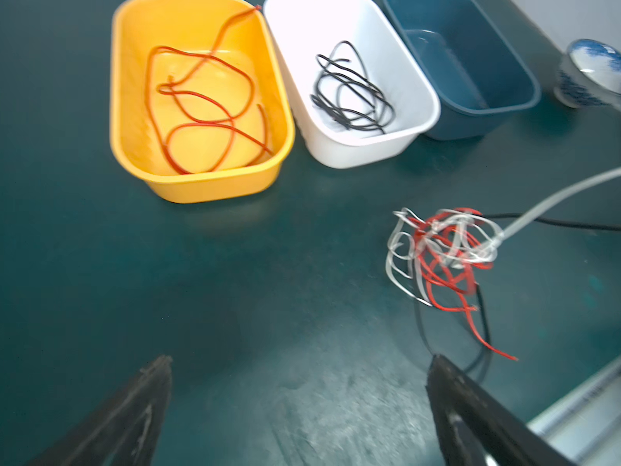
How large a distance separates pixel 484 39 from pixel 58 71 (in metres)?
0.596

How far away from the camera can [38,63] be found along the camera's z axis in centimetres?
30.1

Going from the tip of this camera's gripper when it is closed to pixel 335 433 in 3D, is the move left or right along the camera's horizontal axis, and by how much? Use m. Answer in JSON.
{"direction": "right", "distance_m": 0.027}

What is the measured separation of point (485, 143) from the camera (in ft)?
1.299

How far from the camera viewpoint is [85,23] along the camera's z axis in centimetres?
33.6

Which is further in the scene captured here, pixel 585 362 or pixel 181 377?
pixel 585 362

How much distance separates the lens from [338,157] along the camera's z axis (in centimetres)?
29.6

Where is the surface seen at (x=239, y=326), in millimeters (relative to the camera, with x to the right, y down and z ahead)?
(-68, 82, 246)

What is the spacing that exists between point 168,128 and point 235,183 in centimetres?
13.2

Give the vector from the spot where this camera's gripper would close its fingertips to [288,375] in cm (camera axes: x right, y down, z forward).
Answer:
(-1.5, 7.3, 14.5)

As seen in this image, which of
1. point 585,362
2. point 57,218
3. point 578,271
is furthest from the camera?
point 578,271

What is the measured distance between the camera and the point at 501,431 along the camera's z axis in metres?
0.069

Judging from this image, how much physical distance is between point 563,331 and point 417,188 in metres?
0.216

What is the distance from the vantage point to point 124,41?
0.263 m

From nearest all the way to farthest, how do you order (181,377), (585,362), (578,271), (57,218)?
(181,377) → (57,218) → (585,362) → (578,271)

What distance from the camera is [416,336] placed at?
276 millimetres

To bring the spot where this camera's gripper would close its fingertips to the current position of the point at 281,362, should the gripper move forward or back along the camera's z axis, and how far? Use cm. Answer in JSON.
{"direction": "forward", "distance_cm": 14.7}

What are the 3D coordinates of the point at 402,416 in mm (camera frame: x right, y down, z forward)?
(83, 156, 249)

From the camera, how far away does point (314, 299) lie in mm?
268

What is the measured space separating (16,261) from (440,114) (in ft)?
1.555

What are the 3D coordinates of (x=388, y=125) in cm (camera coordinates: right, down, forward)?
(10.7, -14.0, 36.6)

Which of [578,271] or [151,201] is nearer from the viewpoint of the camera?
[151,201]

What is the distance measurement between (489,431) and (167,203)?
0.966 ft

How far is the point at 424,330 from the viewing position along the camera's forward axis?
280mm

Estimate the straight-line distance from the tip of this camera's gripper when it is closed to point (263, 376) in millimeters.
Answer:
162

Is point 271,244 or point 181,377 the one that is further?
point 271,244

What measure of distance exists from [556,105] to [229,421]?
645mm
